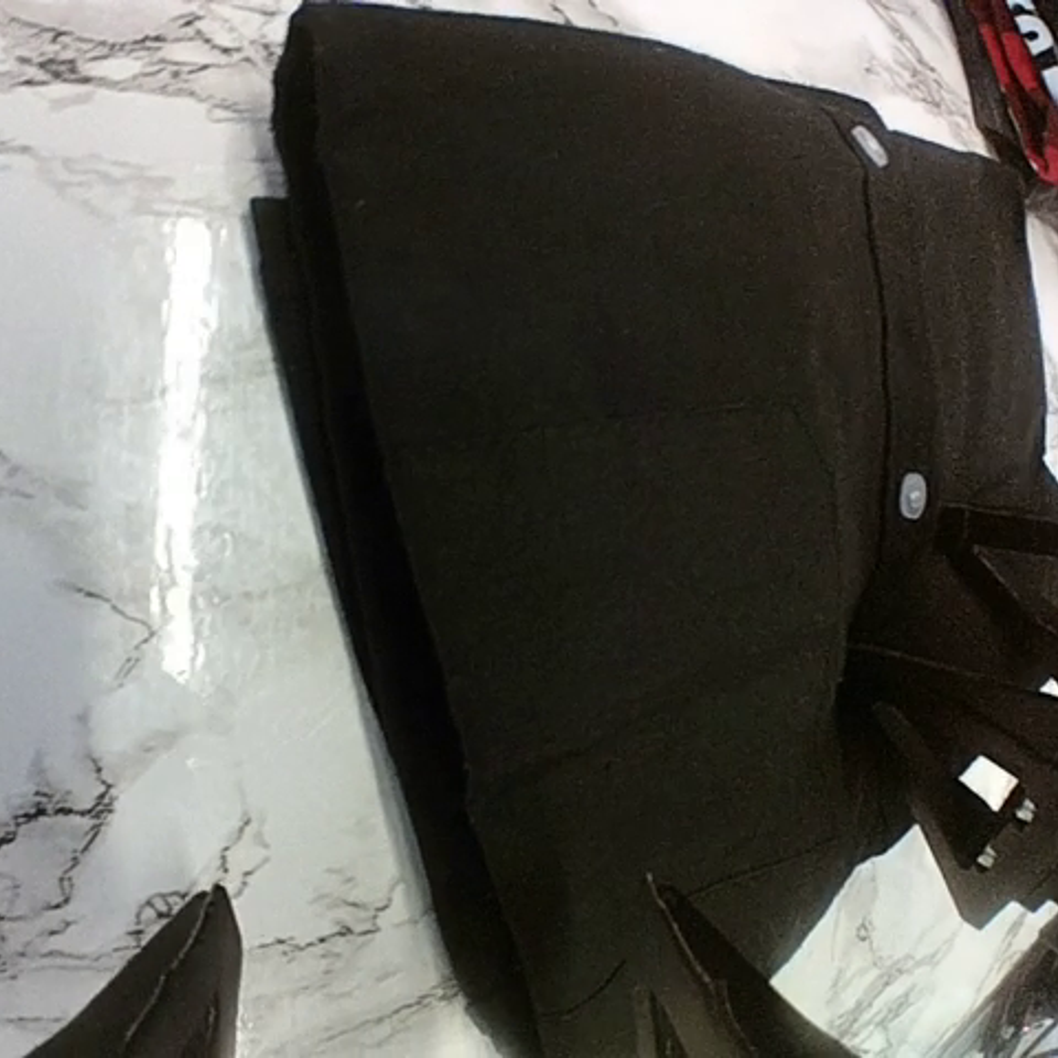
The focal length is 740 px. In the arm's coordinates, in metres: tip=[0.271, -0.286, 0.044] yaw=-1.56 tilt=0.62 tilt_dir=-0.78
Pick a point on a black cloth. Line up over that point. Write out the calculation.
Black cloth: at (627, 347)
Going straight down, the gripper lands at: (345, 843)
Error right in the picture ≈ 0.046 m
Error up in the picture ≈ 0.087 m
Picture right, in the arm's axes = (cos(yaw), sin(yaw)) = (cos(-1.56), sin(-1.56)) = (0.011, -1.000)
Picture up, in the arm's axes = (-sin(yaw), cos(yaw)) = (1.000, 0.011)
Move = error right · picture right + error up · picture up = 0.046 · (0.011, -1.000) + 0.087 · (1.000, 0.011) = (0.088, -0.045) m
Target = tip + move = (0.271, -0.286) + (0.088, -0.045) = (0.359, -0.331) m
Distance to move = √(0.088² + (-0.045)²) = 0.099 m
Lined up to begin with (within 0.02 m)? 0.099 ≥ 0.02, so no
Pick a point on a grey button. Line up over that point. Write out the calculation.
Grey button: at (911, 490)
Going straight down, the gripper lands at: (345, 843)
Error right in the picture ≈ 0.162 m
Error up in the picture ≈ 0.064 m
Picture right, in the arm's axes = (cos(yaw), sin(yaw)) = (cos(-1.56), sin(-1.56)) = (0.011, -1.000)
Picture up, in the arm's axes = (-sin(yaw), cos(yaw)) = (1.000, 0.011)
Move = error right · picture right + error up · picture up = 0.162 · (0.011, -1.000) + 0.064 · (1.000, 0.011) = (0.066, -0.161) m
Target = tip + move = (0.271, -0.286) + (0.066, -0.161) = (0.337, -0.447) m
Distance to move = √(0.066² + (-0.161)²) = 0.174 m
Lined up to begin with (within 0.02 m)? 0.174 ≥ 0.02, so no
